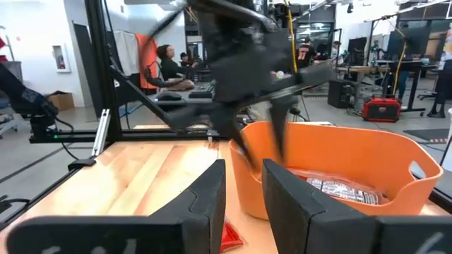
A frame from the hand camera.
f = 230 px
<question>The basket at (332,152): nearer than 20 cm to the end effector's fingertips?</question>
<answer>No</answer>
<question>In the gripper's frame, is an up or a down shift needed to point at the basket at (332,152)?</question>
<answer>Down</answer>
